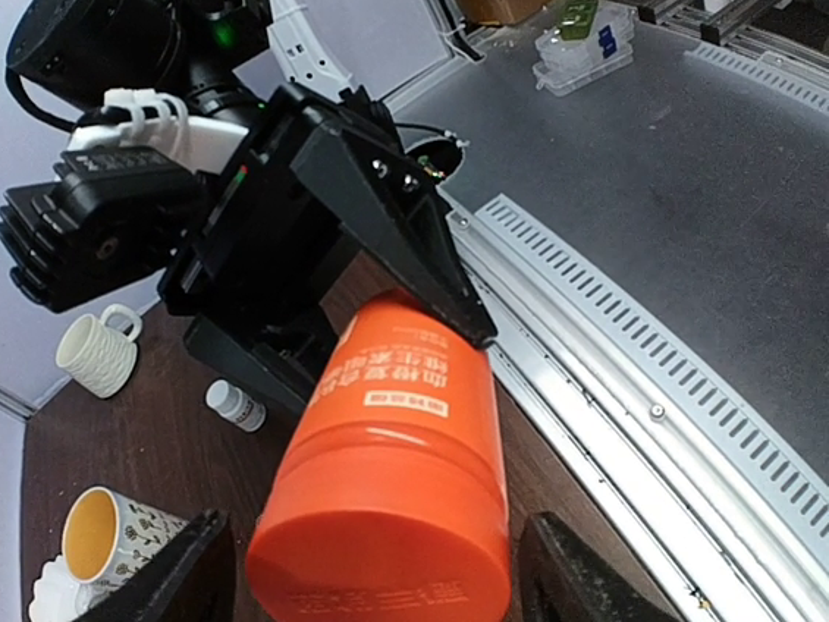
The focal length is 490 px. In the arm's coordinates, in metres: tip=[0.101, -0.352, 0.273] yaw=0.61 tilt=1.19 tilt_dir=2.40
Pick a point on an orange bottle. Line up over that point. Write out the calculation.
Orange bottle: pixel (383, 527)
Where the gripper would land: (377, 541)
Gap right in the image ~ 0.012 m
Gap up in the image ~ -0.002 m
Image right, in the arm's axes = (cos(yaw), sin(yaw)) = (cos(0.61), sin(0.61)) = (0.820, 0.573)
Image up, in the arm's axes = (-sin(yaw), cos(yaw)) = (-0.573, 0.820)
Move = gap right * image right + gap up * image up = 0.012 * (0.820, 0.573) + (-0.002) * (-0.573, 0.820) = (0.011, 0.005) m
New position = tip + move = (0.101, -0.352) + (0.011, 0.005) = (0.112, -0.347) m
Distance to move = sqrt(0.011**2 + 0.005**2) = 0.012 m
Lined up before moving (within 0.02 m)? 0.012 < 0.02, so yes
